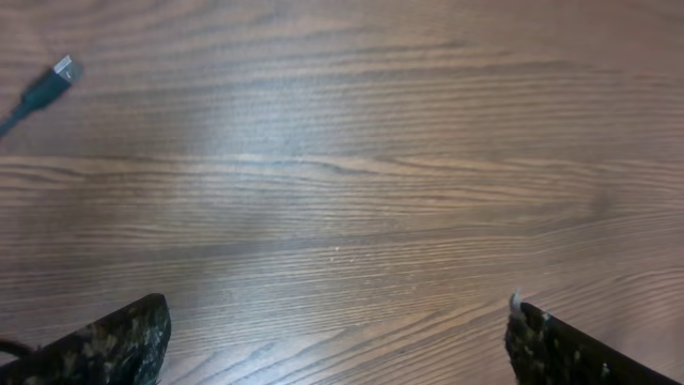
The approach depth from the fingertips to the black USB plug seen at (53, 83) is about 6.5 inches.
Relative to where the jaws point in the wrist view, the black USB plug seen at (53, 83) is 1.5 inches up.
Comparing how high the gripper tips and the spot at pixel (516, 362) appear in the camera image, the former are higher.
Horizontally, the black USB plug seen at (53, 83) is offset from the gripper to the left.
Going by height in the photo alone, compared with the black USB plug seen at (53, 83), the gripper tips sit lower.
